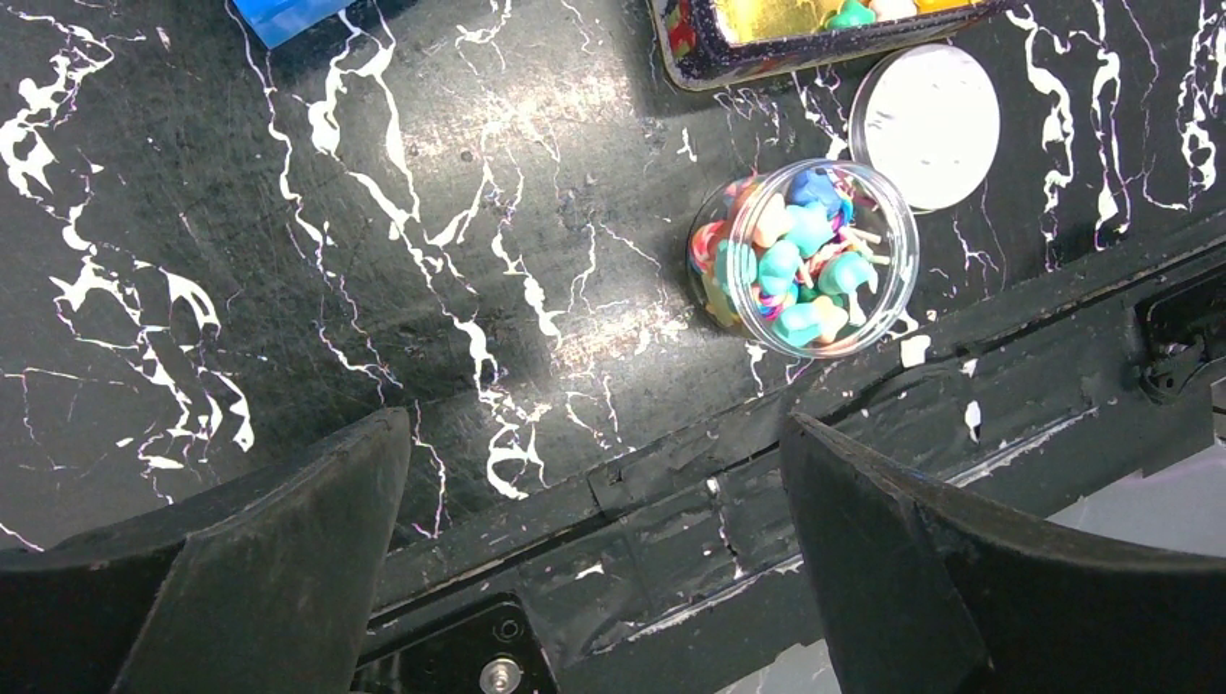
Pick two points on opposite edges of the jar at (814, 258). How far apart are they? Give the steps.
Physical size: about 10.0 cm
Edge pixels: (687, 258), (918, 258)
Size in the image = 918 - 687 = 231 px
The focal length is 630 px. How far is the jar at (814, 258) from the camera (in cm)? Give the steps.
Depth = focal length * physical size / size in the image = 630 * 10.0 / 231 = 27.3 cm
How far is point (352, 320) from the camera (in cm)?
27.0
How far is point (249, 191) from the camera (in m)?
0.252
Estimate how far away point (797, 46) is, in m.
0.255
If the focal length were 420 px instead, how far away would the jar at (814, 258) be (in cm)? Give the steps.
Depth = focal length * physical size / size in the image = 420 * 10.0 / 231 = 18.2 cm
